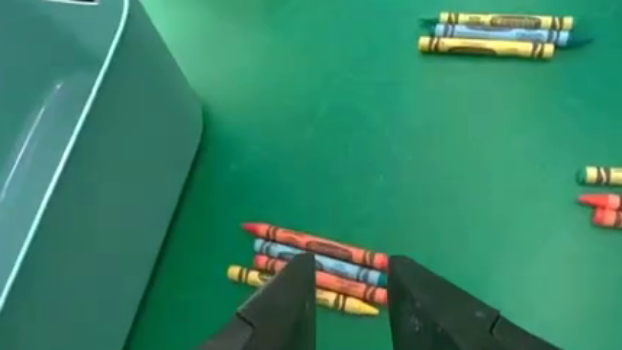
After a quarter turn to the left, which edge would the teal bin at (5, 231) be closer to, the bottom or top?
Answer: bottom
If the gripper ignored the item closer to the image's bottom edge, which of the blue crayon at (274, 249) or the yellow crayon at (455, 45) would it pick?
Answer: the yellow crayon
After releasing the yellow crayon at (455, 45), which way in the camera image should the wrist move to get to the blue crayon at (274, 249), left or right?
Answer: left
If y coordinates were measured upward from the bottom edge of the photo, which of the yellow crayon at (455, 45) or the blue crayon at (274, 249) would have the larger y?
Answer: the yellow crayon
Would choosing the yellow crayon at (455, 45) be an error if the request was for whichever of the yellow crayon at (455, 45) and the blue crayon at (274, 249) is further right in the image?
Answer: no
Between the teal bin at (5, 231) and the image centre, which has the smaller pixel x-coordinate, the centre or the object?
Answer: the object
